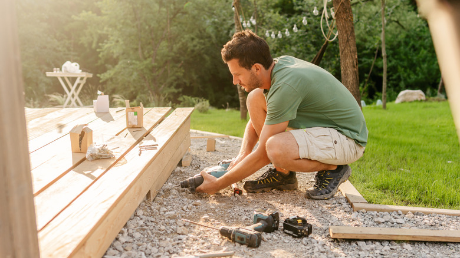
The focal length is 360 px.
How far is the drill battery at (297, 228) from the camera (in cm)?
198.4
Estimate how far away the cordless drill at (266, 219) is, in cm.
199.4
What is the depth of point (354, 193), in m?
2.59
